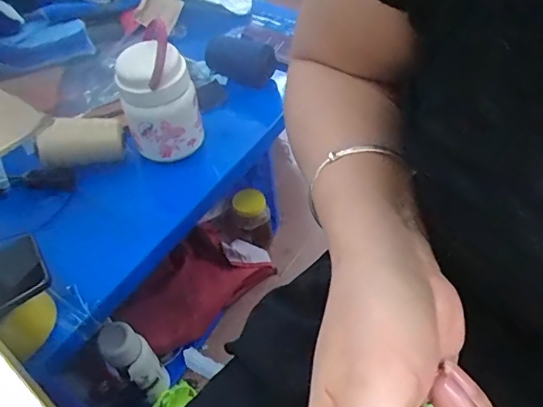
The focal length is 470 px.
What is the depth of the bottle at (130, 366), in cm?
85.0
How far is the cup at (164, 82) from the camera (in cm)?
65.0
